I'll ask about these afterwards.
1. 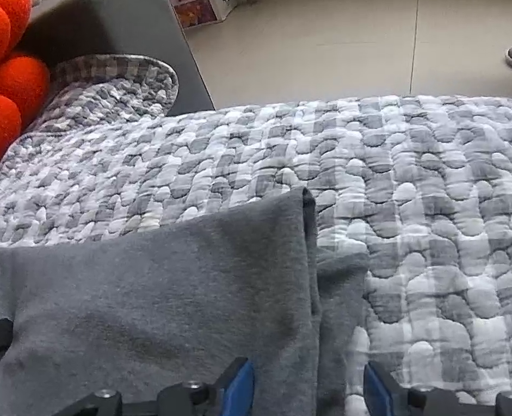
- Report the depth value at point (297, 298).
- 6.7 in
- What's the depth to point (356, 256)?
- 7.7 in
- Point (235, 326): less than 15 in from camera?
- yes
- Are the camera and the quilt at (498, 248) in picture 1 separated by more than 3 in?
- yes
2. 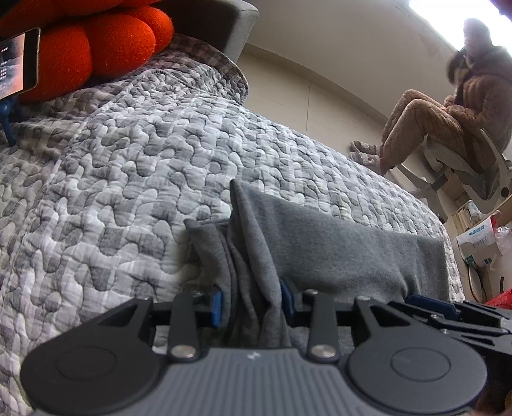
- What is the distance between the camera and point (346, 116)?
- 60.9 in
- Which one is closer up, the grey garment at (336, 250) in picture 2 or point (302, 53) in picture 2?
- the grey garment at (336, 250) in picture 2
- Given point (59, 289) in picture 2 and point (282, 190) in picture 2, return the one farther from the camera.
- point (282, 190) in picture 2
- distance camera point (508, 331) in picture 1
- 6.2 in
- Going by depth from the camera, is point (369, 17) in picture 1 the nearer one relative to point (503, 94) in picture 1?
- no
